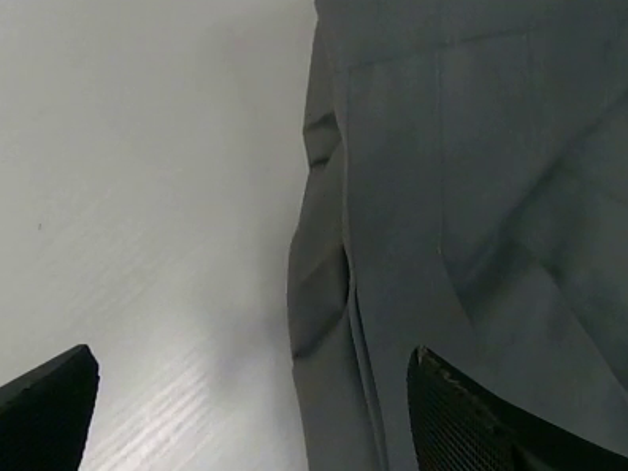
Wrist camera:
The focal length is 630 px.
### Depth comparison between the surface at (37, 390) and the surface at (211, 281): which is farther?
A. the surface at (37, 390) B. the surface at (211, 281)
B.

### The surface at (335, 162) — depth?
A. 83 millimeters B. 265 millimeters C. 122 millimeters D. 180 millimeters
B.

### dist the surface at (524, 359) to the surface at (597, 455)?
A. 1044 millimeters B. 354 millimeters C. 608 millimeters D. 206 millimeters
D.

